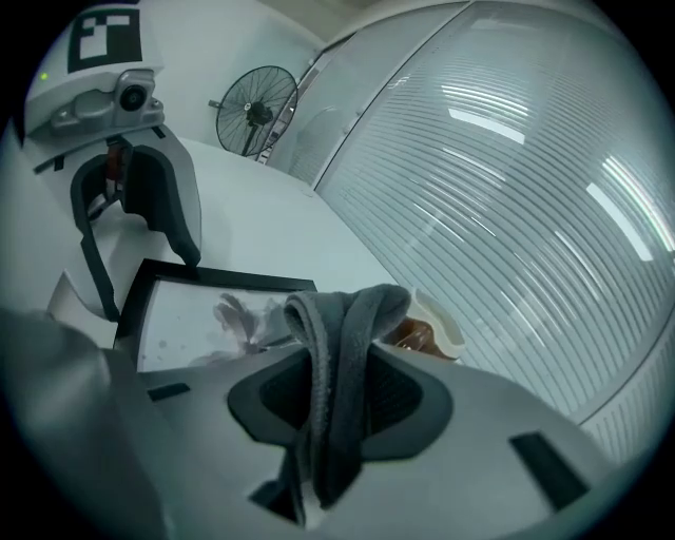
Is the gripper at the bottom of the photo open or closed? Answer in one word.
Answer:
Closed
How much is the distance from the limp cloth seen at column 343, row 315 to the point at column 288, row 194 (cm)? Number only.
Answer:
40.9
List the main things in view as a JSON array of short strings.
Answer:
["gray cloth", "robot grippers", "black-framed picture", "fan", "white table", "brown and white object", "ribbed translucent panel", "black and white square marker"]
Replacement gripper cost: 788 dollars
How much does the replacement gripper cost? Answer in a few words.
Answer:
788 dollars
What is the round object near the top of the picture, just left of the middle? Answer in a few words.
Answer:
A black fan
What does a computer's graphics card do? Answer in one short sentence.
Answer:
It processes and produces the images shown on the screen.
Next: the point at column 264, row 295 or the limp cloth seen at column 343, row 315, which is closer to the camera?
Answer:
limp cloth seen at column 343, row 315
